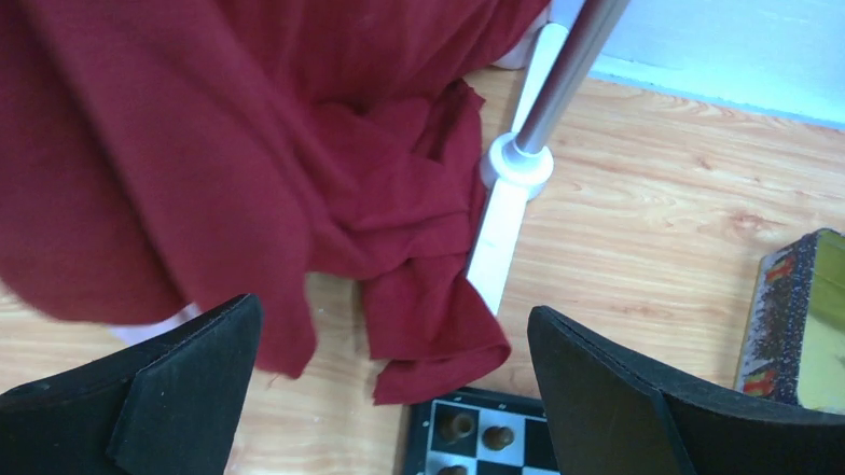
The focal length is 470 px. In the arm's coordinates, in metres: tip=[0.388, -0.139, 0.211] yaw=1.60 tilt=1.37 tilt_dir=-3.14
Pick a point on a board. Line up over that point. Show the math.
Board: pixel (516, 470)
Where the gripper would land: (358, 415)
Offset right in the image ≈ 0.105 m
Offset up in the image ≈ -0.033 m
Image right, in the arm's axes = (cos(yaw), sin(yaw)) = (cos(1.60), sin(1.60)) = (-0.029, 1.000)
Image up, in the arm's axes = (-sin(yaw), cos(yaw)) = (-1.000, -0.029)
Move = offset right × image right + offset up × image up = 0.105 × (-0.029, 1.000) + (-0.033) × (-1.000, -0.029) = (0.030, 0.106) m
Target = tip + move = (0.388, -0.139) + (0.030, 0.106) = (0.418, -0.033) m
Distance to move = √(0.030² + 0.106²) = 0.110 m
Already lined up (within 0.02 m)? 0.110 ≥ 0.02, so no
